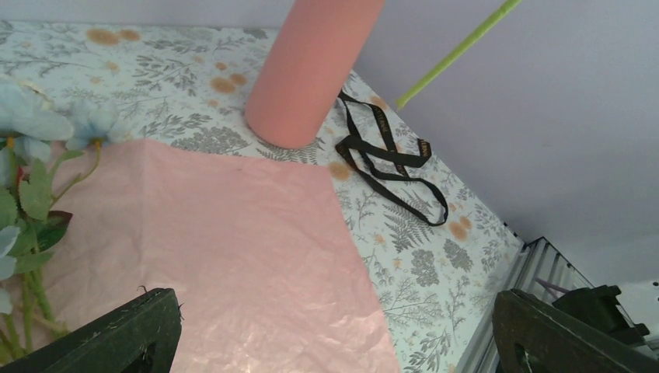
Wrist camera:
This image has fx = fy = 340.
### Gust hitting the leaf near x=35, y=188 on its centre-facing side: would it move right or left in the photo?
left

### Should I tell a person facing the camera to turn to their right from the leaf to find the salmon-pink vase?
no

